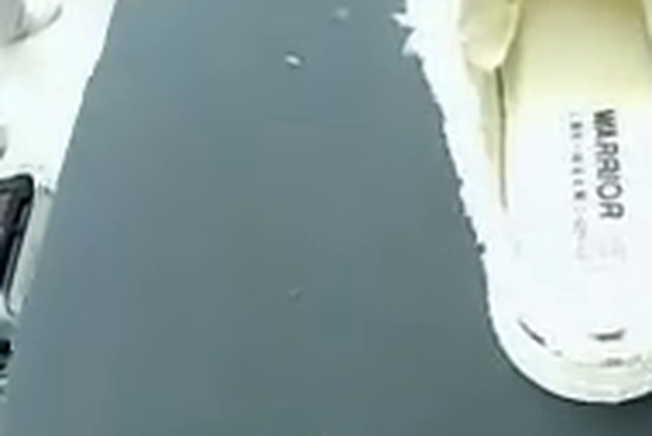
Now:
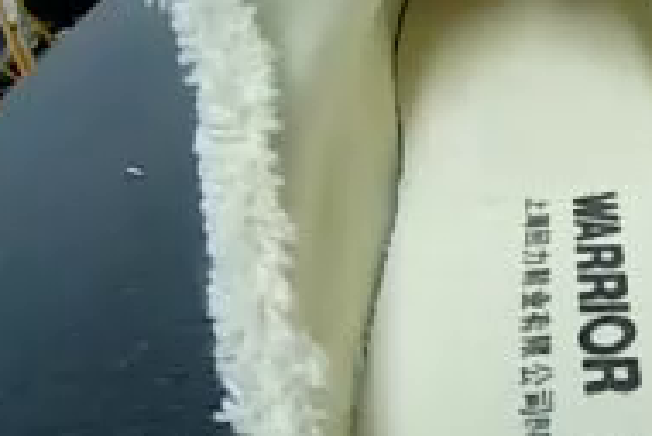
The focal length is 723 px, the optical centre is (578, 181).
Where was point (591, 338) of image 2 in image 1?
[602, 191]
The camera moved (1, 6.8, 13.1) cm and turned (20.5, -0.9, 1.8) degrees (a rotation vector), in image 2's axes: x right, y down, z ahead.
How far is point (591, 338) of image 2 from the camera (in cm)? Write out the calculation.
Same point in image 1: (602, 191)
Lens distortion: small
With the camera's turn undone = (602, 191) rotated by (-20.5, 0.9, -1.8) degrees = (620, 462)
Disparity in y = 462 - 338 = 124 px
Pixels from centre = 462 - 181 = 281 px
Depth = (focal length * move down - pixels from centre * move ahead) / disparity = (723 * 6.8 - 281 * 13.1) / 124 = (4916.4 - 3681.1) / 124 = 1235.3 / 124 = 10.0 cm
